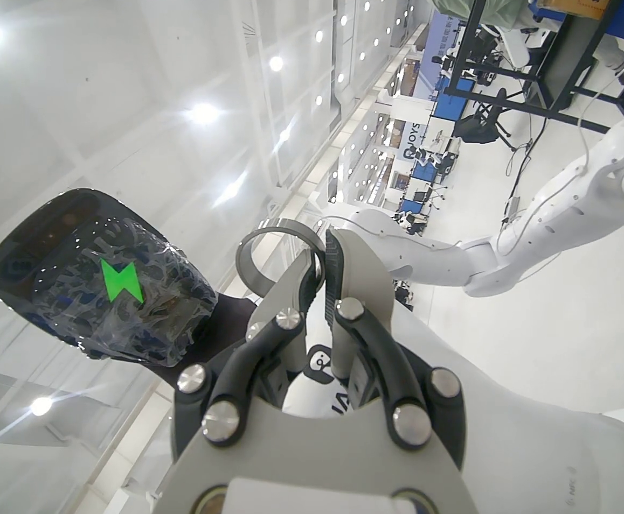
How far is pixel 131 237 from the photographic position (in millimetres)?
288

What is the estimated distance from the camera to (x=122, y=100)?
7.520 ft

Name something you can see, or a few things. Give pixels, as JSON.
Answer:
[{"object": "metal ring", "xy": [246, 270]}]

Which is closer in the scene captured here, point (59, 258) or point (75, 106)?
point (59, 258)

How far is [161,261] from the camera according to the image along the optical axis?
0.978 ft

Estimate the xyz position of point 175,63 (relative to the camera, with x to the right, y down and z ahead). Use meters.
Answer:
(-1.432, -2.059, 2.500)

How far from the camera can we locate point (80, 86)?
2.046 m

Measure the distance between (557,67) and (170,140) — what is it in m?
3.260

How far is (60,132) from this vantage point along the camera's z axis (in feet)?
6.795

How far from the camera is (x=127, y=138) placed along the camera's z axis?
245.0 centimetres

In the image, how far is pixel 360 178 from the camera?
17.620ft

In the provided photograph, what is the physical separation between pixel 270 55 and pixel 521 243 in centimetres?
427.8

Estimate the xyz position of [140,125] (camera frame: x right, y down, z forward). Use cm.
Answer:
(-174.8, -136.0, 248.7)

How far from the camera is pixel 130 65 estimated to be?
2230 millimetres

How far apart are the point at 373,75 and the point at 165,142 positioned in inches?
189.32

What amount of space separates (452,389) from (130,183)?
333.3 cm

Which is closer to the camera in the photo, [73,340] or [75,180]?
[73,340]
